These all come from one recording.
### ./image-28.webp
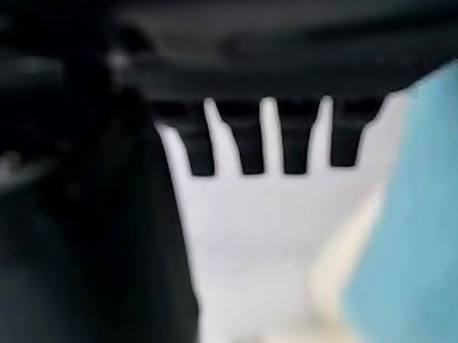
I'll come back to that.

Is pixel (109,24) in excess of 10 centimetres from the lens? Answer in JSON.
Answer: {"estimate": false}
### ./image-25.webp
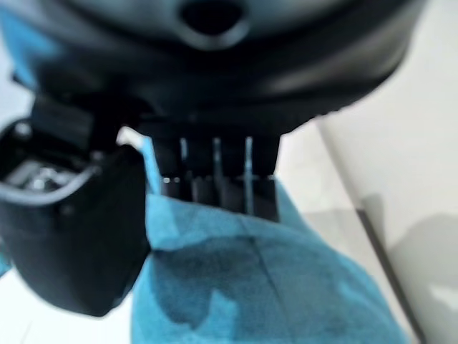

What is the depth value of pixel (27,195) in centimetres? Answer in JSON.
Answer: {"estimate_cm": 4.7}
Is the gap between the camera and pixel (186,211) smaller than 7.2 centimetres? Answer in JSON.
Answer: {"estimate": false}
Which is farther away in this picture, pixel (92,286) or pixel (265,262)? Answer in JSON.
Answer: {"estimate": "pixel (265,262)"}
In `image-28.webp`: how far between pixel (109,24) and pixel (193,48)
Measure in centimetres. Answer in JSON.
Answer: {"estimate_cm": 1.2}
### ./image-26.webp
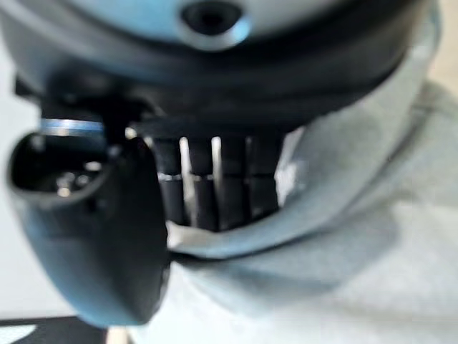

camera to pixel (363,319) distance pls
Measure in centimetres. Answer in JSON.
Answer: {"estimate_cm": 9.1}
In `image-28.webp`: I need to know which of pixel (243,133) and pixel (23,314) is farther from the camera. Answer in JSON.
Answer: {"estimate": "pixel (243,133)"}
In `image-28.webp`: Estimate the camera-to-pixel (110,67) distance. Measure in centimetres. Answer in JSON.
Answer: {"estimate_cm": 6.5}
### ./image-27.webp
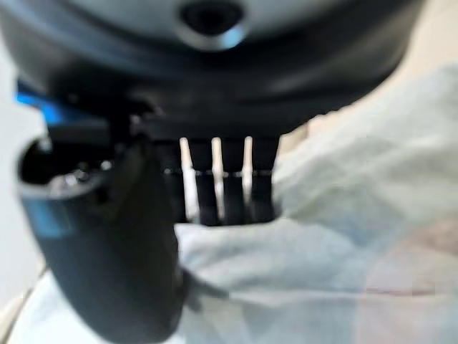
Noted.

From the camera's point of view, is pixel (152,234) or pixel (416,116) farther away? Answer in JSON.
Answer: {"estimate": "pixel (416,116)"}
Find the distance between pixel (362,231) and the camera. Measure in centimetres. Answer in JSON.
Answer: {"estimate_cm": 10.0}
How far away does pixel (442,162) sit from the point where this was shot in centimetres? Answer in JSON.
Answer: {"estimate_cm": 12.1}
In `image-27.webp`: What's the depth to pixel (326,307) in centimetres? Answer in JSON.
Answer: {"estimate_cm": 8.7}
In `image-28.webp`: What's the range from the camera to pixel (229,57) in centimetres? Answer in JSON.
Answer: {"estimate_cm": 6.4}
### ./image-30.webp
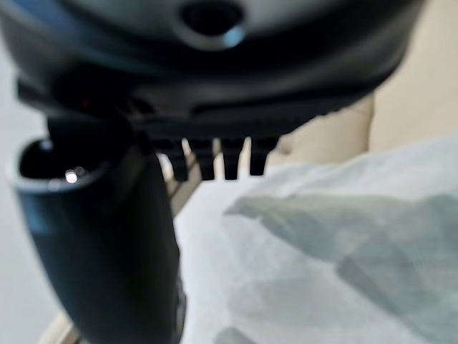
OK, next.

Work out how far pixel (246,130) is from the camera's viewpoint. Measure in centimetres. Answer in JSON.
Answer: {"estimate_cm": 7.5}
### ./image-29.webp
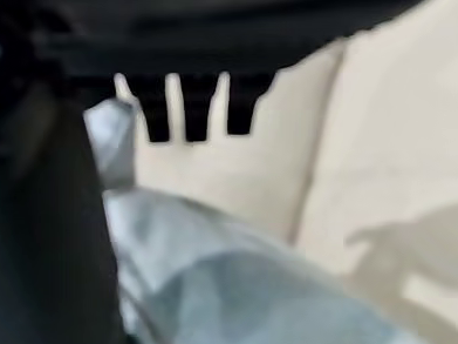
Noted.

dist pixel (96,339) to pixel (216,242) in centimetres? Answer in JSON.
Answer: {"estimate_cm": 5.6}
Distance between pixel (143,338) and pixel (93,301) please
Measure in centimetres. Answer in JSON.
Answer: {"estimate_cm": 4.7}
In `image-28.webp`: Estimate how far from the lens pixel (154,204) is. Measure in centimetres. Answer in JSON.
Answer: {"estimate_cm": 7.1}
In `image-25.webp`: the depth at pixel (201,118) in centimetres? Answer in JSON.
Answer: {"estimate_cm": 6.5}
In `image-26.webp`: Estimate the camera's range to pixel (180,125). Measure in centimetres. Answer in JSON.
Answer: {"estimate_cm": 7.2}
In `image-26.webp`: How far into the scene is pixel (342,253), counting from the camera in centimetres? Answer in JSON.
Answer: {"estimate_cm": 9.5}
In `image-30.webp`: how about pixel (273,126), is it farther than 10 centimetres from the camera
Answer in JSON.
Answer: {"estimate": false}
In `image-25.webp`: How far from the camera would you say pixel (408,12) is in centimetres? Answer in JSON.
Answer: {"estimate_cm": 4.6}
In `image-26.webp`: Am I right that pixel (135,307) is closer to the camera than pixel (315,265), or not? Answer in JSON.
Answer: {"estimate": true}
